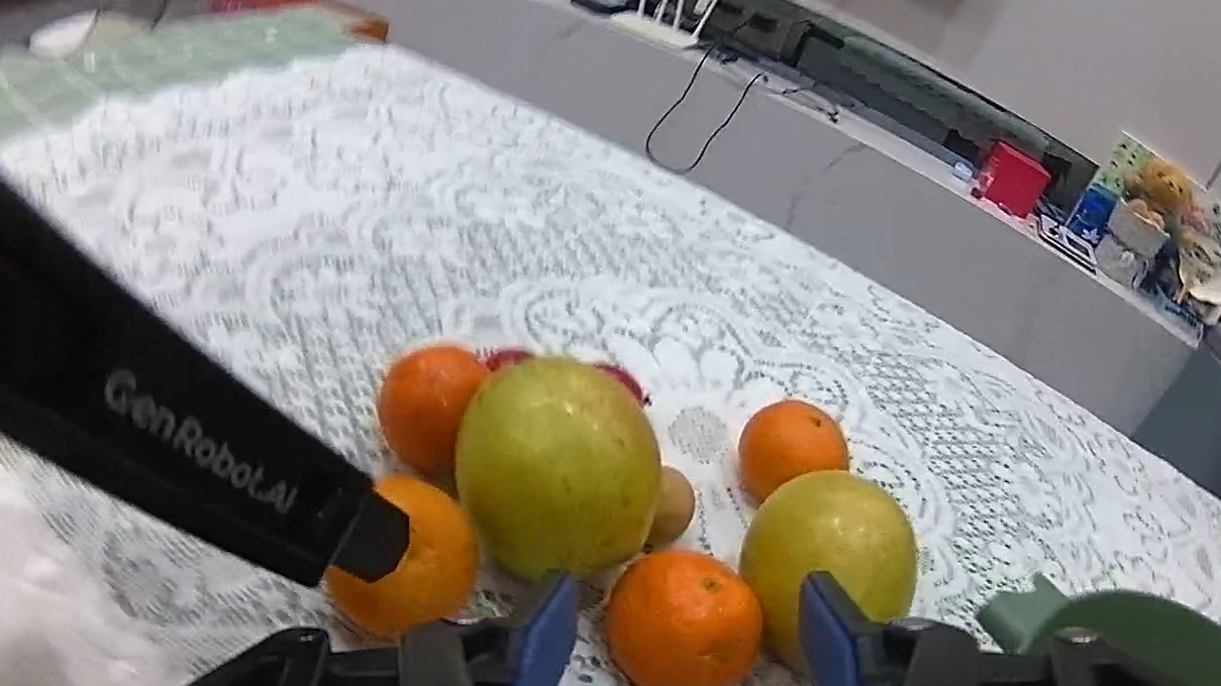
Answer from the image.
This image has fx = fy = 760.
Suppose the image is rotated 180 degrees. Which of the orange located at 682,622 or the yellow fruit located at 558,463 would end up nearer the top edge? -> the orange
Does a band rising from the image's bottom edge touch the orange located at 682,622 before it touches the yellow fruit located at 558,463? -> yes
